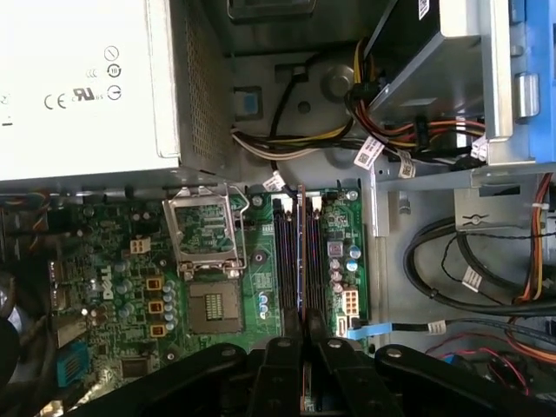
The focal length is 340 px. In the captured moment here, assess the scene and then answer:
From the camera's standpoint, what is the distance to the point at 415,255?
0.278 meters

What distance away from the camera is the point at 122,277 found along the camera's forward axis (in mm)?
269

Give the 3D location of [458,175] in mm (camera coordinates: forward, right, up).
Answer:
(136, 72, 15)

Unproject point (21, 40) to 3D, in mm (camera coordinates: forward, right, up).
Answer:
(119, -90, 60)

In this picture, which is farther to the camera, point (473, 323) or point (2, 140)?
point (473, 323)

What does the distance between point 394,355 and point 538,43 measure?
10.9cm

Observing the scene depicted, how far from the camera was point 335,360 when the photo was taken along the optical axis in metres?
0.102

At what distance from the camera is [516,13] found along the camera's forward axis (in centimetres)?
11.2

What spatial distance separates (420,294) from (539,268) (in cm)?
8.9

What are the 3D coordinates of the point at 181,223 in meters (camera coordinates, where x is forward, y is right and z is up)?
(0.265, -0.075, -0.009)

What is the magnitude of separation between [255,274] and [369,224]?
0.320ft

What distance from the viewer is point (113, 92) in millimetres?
119

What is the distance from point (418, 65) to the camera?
139 mm

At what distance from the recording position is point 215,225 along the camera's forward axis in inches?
10.43

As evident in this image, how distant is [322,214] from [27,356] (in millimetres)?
209

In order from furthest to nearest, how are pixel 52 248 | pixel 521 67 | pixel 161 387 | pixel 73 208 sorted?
pixel 73 208 → pixel 52 248 → pixel 521 67 → pixel 161 387

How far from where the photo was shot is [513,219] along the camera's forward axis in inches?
8.50

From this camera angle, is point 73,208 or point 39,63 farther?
point 73,208

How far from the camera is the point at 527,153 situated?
11.6cm

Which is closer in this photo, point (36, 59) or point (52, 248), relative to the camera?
point (36, 59)

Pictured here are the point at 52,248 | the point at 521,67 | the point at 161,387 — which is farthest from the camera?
the point at 52,248

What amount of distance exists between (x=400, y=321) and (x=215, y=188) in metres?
0.185

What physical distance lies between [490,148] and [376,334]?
0.201 meters
